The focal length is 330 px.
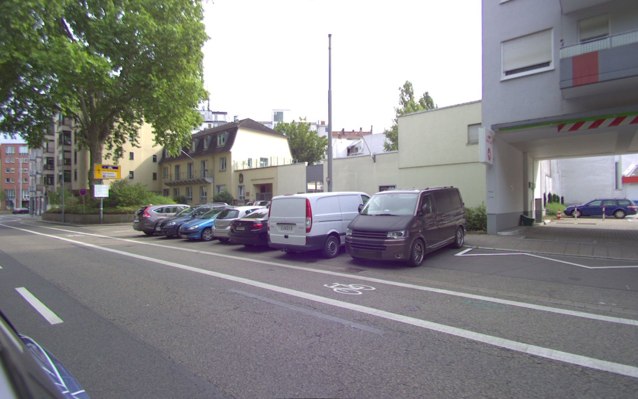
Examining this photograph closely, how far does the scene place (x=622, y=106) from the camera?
31.9ft

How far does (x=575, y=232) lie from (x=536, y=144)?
13.7 feet

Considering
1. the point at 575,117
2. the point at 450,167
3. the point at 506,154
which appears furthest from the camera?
the point at 450,167

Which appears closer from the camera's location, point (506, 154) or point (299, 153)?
point (506, 154)

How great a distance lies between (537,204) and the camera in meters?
18.4

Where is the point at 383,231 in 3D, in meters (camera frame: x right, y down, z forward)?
(1.66, 0.77, 7.90)

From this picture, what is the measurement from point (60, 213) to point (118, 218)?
11.6m

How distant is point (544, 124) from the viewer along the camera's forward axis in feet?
37.5

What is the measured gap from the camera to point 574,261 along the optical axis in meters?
7.76

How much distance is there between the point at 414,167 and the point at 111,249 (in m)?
19.6

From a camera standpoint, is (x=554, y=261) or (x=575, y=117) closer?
(x=554, y=261)

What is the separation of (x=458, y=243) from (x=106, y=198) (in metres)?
30.8

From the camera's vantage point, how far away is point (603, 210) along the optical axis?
80.1 ft

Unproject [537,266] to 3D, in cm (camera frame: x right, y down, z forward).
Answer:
(507, 149, 753)

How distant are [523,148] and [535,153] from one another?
6.98 ft

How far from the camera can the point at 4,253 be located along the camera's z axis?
11.0m

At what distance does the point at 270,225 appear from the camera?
9.87 meters

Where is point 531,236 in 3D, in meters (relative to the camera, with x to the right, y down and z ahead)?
(7.41, 1.27, 11.28)

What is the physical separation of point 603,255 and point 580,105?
5.17 m

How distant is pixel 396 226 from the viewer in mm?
7750

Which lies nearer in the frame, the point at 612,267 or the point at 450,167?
the point at 612,267

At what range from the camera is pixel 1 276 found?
7091 mm

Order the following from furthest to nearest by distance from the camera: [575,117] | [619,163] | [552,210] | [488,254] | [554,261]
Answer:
[619,163] > [552,210] > [575,117] > [488,254] > [554,261]
